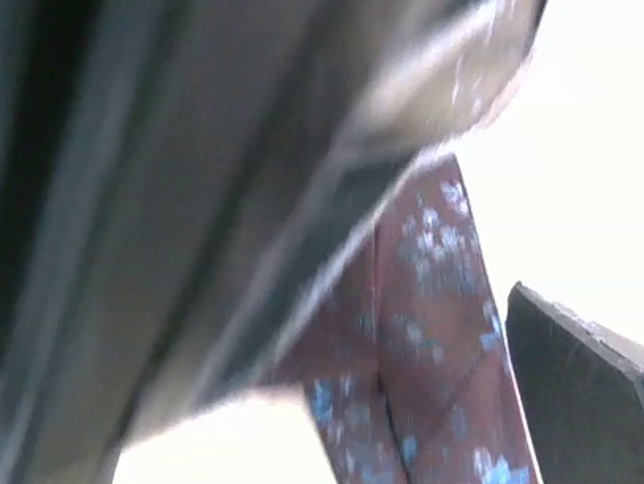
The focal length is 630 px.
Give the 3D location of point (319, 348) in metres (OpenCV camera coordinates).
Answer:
(-0.001, 0.027, 0.159)

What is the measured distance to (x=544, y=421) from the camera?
0.125m

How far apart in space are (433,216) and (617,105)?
0.053 m

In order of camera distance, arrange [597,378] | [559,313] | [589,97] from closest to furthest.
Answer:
[597,378] → [559,313] → [589,97]

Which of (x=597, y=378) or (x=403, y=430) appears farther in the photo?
(x=403, y=430)

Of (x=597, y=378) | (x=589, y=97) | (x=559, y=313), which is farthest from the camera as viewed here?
(x=589, y=97)

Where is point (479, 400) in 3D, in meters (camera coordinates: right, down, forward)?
(0.041, 0.041, 0.162)

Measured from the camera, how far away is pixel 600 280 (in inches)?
6.25

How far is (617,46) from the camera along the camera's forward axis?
147 millimetres

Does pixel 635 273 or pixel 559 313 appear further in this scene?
pixel 635 273

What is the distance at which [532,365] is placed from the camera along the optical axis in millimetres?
132

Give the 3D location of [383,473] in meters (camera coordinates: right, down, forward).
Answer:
(0.016, 0.061, 0.165)

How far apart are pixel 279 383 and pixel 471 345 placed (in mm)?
51

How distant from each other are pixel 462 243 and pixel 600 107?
0.155ft

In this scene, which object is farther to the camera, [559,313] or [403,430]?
[403,430]

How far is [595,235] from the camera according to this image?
157 millimetres

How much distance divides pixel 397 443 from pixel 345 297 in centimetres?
4.2

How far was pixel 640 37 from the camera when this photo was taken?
14.7 cm

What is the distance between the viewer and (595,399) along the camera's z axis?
10.0 cm

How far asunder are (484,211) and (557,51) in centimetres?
4.2

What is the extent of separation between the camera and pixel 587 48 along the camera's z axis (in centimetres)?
14.7

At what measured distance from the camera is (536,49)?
0.484 feet

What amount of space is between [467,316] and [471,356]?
1.1 centimetres
